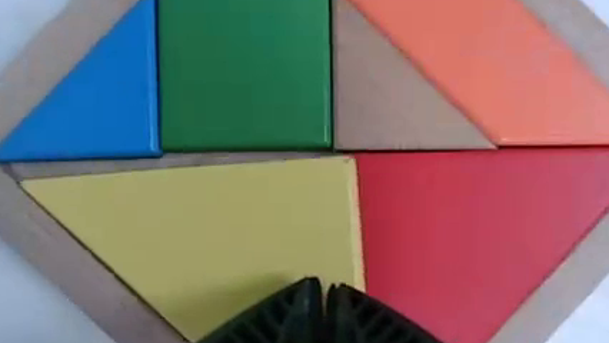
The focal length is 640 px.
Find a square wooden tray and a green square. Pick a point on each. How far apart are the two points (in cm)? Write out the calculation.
Square wooden tray: pixel (593, 255), depth ≈ 14.0 cm
Green square: pixel (245, 62), depth ≈ 13.5 cm
Difference across the image ≈ 8.5 cm
Depth difference = 14.0 - 13.5 = 0.5 cm
Straight-line distance = √(difference across the image² + depth difference²) = √(8.5² + 0.5²) = 8.5 cm
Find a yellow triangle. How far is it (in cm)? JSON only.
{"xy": [216, 240], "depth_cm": 13.5}
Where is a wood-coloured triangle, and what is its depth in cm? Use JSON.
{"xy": [386, 106], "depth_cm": 13.7}
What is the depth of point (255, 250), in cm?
13.6
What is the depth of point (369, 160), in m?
0.137
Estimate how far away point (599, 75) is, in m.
0.139
